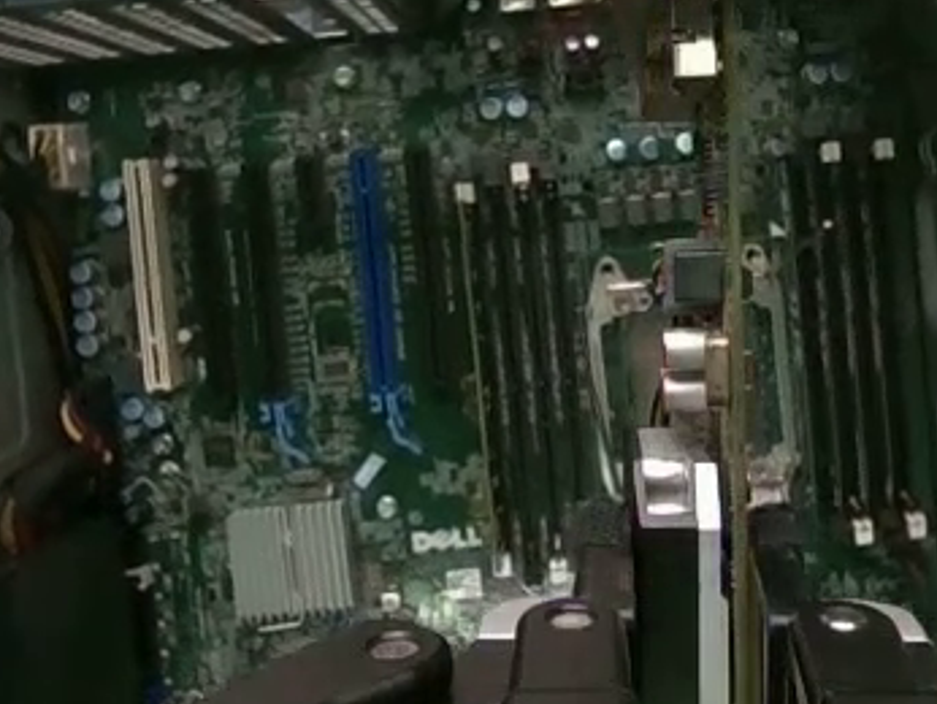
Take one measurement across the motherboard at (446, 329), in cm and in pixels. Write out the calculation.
Real span ≈ 32.1 cm
Endpoints: (84, 369), (916, 278)
Span in the image = √((916 - 84)² + (369 - 278)²) = 837 px
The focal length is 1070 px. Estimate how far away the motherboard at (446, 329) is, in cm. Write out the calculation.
Distance = focal length · real span / span in the image = 1070 · 32.1 / 837 = 41.0 cm
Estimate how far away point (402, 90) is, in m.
0.408
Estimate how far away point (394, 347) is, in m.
0.407
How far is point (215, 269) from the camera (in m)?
0.405
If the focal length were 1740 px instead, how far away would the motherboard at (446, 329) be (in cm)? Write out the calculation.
Distance = focal length · real span / span in the image = 1740 · 32.1 / 837 = 66.7 cm
